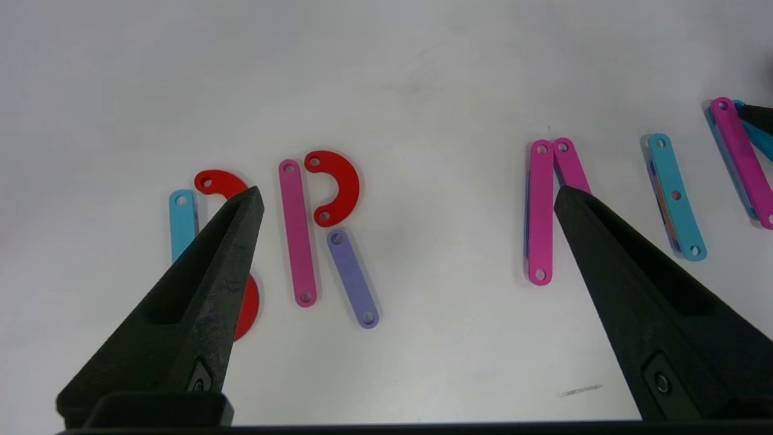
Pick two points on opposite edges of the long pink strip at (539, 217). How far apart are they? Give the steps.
Real size: about 13.0 cm
Endpoints: (539, 284), (541, 140)
Size in pixels = sqrt((541 - 539)^2 + (284 - 140)^2) = 144 px
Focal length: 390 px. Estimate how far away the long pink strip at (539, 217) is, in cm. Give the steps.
Distance from the camera = focal length * real size / size in pixels = 390 * 13.0 / 144 = 35.2 cm
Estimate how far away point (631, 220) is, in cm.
35.1
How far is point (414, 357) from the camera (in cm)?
32.0
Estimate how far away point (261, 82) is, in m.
0.370
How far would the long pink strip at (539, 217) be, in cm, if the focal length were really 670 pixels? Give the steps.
Distance from the camera = focal length * real size / size in pixels = 670 * 13.0 / 144 = 60.5 cm
